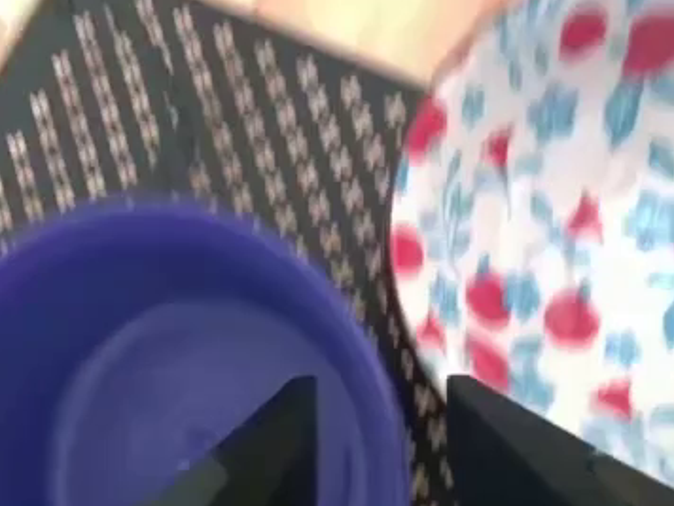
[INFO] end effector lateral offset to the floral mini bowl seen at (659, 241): 7.3 centimetres to the right.
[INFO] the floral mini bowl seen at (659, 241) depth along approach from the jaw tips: 5.5 centimetres.
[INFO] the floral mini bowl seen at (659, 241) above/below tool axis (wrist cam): 1.7 centimetres up.
